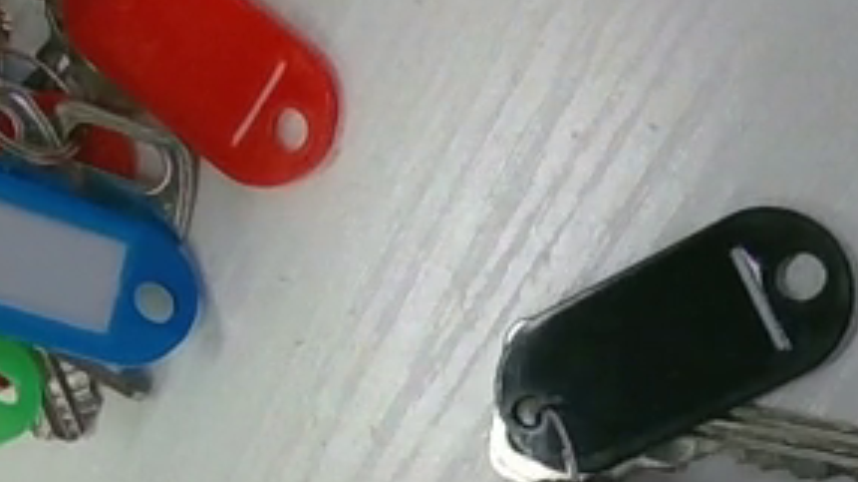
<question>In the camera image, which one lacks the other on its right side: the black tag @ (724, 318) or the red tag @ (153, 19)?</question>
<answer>the black tag</answer>
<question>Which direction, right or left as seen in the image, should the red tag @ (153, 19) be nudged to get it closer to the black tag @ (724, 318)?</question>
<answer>right</answer>
